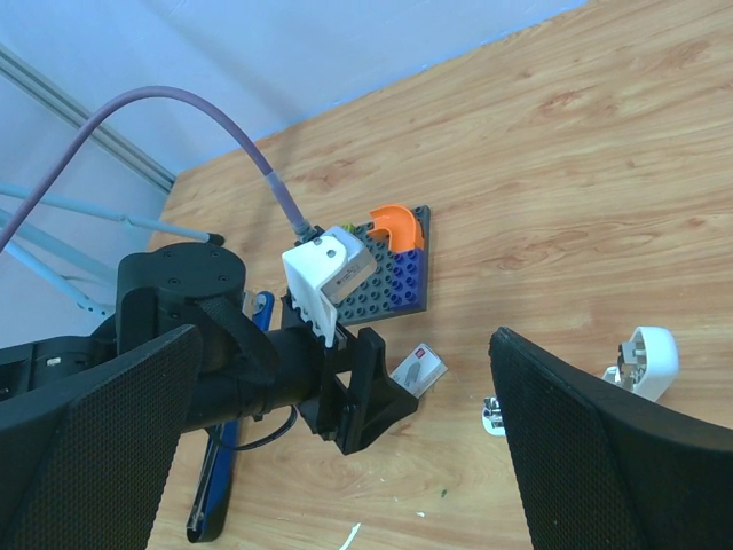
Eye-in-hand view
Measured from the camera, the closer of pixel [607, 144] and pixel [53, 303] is pixel [607, 144].
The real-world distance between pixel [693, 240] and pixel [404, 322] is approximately 26 centimetres.
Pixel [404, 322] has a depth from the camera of 50 centimetres.
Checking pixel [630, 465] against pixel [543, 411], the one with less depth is pixel [630, 465].
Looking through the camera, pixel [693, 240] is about 38 centimetres away.
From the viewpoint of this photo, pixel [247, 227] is 75 centimetres away.
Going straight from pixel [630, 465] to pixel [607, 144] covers 46 centimetres.
